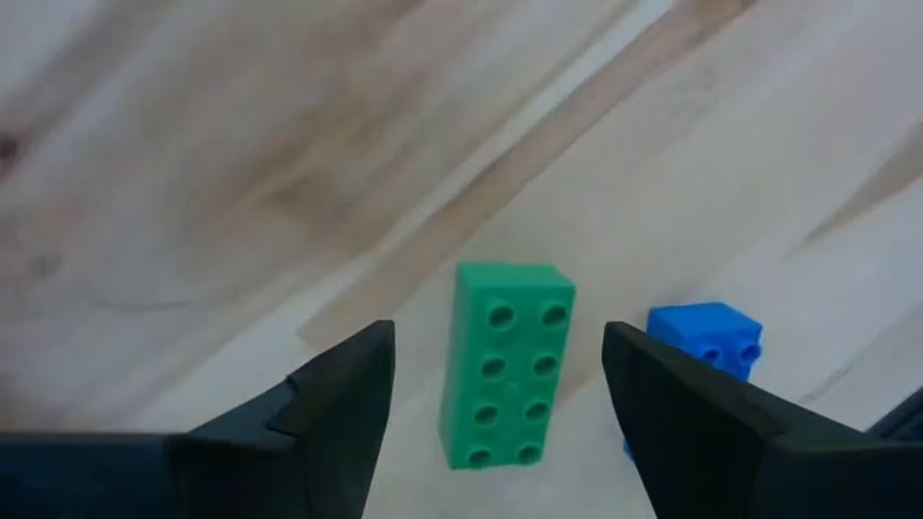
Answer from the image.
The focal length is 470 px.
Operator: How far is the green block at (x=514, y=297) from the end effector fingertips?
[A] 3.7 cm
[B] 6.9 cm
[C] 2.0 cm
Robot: C
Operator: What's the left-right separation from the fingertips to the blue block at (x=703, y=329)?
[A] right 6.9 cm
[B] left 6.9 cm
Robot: A
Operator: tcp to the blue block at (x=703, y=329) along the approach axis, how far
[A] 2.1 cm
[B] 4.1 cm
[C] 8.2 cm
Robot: B
